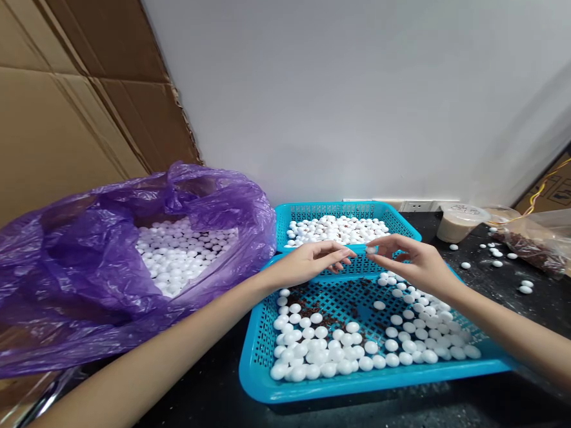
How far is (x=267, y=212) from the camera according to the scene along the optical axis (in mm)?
314

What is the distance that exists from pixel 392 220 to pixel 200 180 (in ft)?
1.438

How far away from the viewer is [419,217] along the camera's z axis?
524 mm

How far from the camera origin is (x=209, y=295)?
27.2cm

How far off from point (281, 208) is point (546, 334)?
18.36 inches

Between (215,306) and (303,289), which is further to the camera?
(303,289)

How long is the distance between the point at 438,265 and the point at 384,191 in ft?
1.209

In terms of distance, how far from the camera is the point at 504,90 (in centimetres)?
34.6

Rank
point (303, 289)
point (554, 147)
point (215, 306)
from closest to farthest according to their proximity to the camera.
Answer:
point (215, 306) < point (303, 289) < point (554, 147)

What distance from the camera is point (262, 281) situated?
0.786ft

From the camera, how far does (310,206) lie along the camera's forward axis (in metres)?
0.508

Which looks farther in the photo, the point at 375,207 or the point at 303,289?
the point at 375,207

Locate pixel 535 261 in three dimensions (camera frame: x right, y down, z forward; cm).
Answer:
(49.3, 12.5, 30.8)

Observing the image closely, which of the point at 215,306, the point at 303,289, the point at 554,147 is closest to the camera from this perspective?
the point at 215,306

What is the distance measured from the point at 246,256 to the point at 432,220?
50.9 cm

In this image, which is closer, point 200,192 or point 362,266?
point 362,266

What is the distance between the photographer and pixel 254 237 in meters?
0.278

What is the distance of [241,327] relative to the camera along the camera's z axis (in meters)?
0.246

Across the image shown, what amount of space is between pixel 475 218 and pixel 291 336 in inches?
16.62

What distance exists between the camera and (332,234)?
1.362 feet

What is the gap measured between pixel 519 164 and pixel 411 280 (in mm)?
558

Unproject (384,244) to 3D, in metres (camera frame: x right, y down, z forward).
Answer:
(0.136, 0.057, 0.261)

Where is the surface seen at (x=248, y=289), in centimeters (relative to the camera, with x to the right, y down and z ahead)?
(-3.8, 10.9, 23.3)
